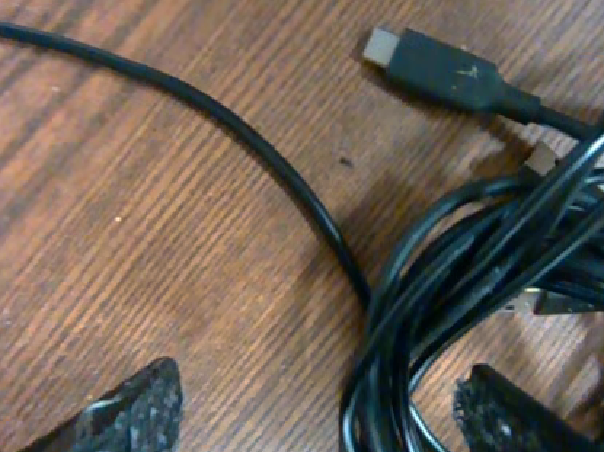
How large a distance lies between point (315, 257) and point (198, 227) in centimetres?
2.9

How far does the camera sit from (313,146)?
113 mm

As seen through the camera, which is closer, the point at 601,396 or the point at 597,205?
the point at 597,205

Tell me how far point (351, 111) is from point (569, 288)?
0.061 m

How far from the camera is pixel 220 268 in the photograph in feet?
0.375

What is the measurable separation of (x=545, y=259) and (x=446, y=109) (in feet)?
0.148

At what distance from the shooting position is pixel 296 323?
4.49 inches

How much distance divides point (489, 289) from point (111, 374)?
0.089 metres

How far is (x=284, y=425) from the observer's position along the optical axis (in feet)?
0.376

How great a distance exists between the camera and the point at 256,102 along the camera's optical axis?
0.370ft

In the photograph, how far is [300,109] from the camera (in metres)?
0.113

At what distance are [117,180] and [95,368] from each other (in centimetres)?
4.5

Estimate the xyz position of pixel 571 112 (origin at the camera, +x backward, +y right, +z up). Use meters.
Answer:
(-0.111, 0.066, 0.028)

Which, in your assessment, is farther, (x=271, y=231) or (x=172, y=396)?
(x=271, y=231)

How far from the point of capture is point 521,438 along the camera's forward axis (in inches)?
2.76

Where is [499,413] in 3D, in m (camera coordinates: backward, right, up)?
(-0.078, 0.033, -0.032)

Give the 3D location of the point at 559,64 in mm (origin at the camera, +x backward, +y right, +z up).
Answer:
(-110, 63, 40)

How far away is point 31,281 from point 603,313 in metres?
0.138

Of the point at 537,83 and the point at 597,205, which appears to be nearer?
the point at 597,205

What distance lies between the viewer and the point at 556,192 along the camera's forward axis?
8.4 cm

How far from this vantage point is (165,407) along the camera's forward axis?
0.086 metres
